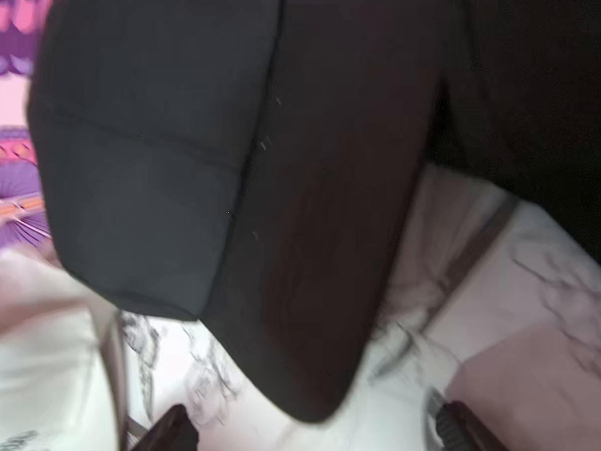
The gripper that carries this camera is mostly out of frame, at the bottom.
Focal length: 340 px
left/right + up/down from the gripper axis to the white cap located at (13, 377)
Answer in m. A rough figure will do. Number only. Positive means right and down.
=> (-0.21, 0.10)
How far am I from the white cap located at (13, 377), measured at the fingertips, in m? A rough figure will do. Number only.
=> 0.26
